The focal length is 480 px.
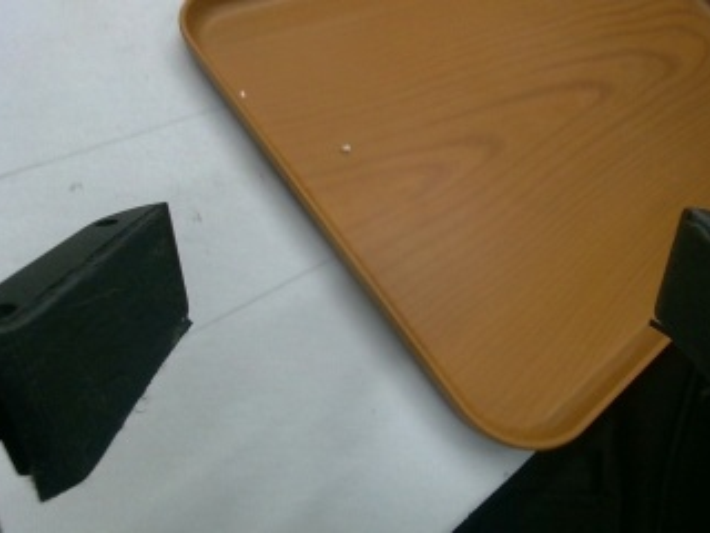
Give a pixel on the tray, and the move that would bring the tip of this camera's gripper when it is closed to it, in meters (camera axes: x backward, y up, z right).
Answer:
(518, 223), offset (-0.114, 0.016, 0.064)

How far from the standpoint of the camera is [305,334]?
0.18 meters

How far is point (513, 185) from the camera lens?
0.23 metres

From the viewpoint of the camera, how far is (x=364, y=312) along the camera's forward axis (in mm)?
191

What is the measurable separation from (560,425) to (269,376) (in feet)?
0.36

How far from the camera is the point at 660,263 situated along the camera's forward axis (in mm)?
227

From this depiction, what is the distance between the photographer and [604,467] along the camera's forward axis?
0.570ft

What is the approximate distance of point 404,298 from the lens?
7.60 inches

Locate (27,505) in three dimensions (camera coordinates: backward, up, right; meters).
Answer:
(-0.144, -0.068, -0.093)

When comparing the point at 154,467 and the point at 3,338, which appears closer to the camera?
the point at 3,338

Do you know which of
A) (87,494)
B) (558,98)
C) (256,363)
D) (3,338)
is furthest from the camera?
(558,98)

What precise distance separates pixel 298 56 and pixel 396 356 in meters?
0.16

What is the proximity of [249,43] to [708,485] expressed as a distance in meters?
0.28

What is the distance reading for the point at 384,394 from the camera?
0.18 metres

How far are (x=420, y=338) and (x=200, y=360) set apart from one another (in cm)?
8.0

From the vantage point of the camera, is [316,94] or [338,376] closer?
[338,376]

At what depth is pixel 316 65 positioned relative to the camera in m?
0.24

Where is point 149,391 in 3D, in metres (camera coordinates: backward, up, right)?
(-0.163, -0.041, -0.067)
